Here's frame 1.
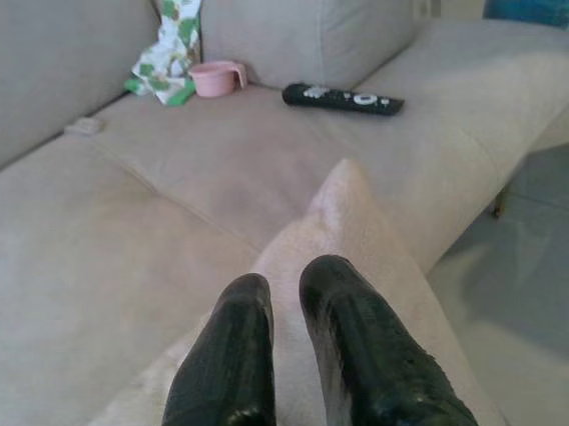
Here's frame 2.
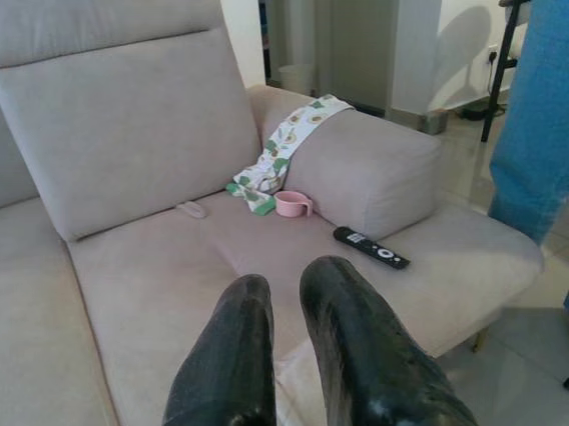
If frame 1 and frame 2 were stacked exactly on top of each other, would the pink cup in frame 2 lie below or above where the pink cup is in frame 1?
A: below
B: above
A
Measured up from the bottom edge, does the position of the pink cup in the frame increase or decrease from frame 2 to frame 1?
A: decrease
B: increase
B
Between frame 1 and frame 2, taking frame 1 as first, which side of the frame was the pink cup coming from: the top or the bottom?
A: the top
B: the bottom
A
